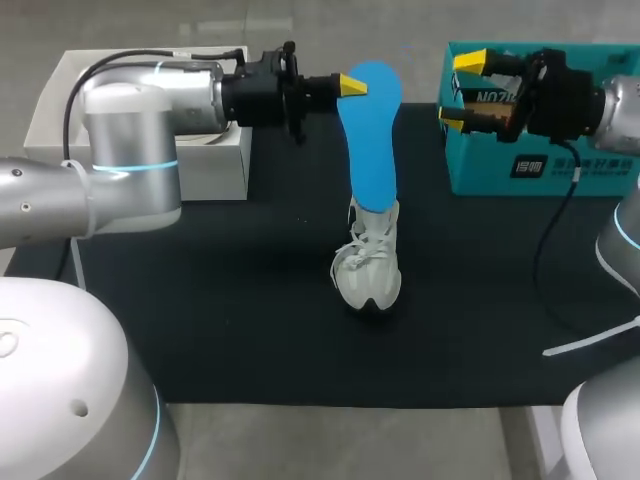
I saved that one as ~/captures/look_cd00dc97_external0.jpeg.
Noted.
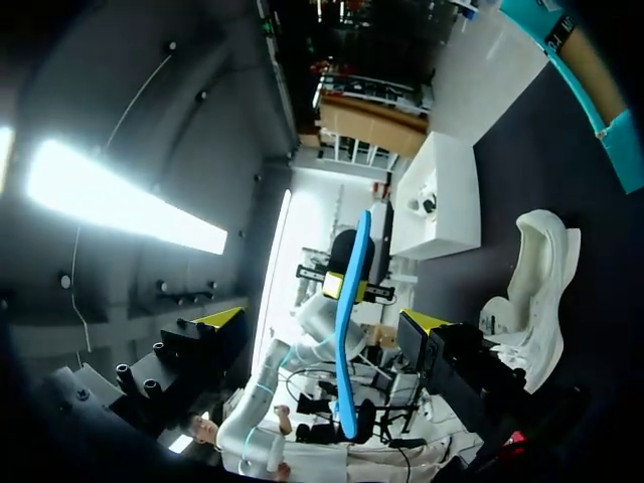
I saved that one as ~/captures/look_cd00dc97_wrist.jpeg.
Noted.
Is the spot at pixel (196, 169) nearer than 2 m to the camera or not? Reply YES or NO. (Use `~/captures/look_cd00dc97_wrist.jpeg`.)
NO.

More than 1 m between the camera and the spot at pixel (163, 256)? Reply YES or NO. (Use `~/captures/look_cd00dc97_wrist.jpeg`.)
YES.

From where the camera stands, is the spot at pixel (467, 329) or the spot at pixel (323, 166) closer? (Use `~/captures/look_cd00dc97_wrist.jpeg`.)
The closer one is the spot at pixel (467, 329).

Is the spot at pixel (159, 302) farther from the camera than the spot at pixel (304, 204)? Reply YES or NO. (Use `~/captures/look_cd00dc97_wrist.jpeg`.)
NO.

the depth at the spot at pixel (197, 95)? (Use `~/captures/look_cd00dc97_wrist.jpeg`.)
2.12 m or so.

